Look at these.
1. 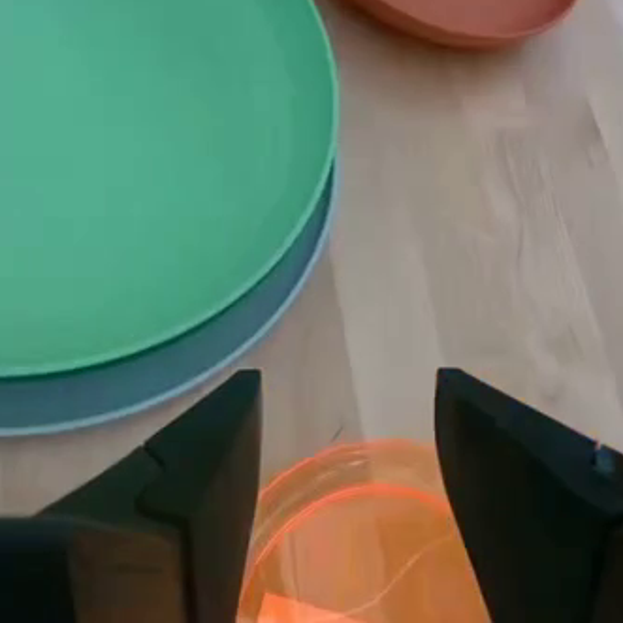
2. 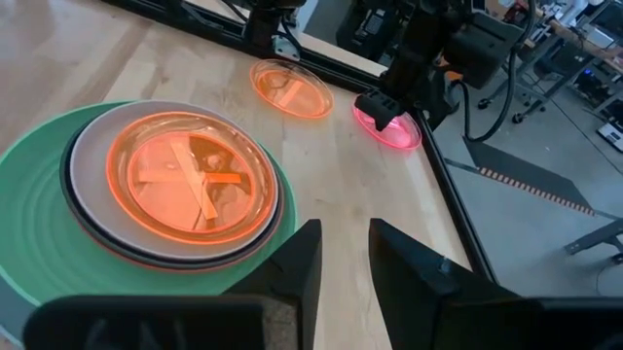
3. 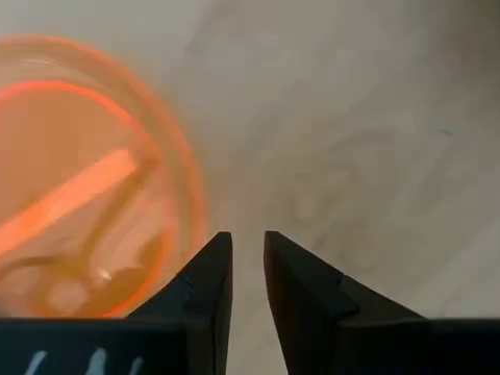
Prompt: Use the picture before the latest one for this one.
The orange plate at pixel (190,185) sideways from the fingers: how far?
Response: left 0.129 m

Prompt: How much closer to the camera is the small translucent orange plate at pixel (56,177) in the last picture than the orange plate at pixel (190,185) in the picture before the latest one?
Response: 0.136 m

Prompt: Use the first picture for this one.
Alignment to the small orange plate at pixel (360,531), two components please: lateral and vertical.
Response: right 0.019 m, then down 0.119 m

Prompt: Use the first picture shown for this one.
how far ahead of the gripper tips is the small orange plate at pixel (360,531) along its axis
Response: 0.095 m

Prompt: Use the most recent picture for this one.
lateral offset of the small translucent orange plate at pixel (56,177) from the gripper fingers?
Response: left 0.089 m

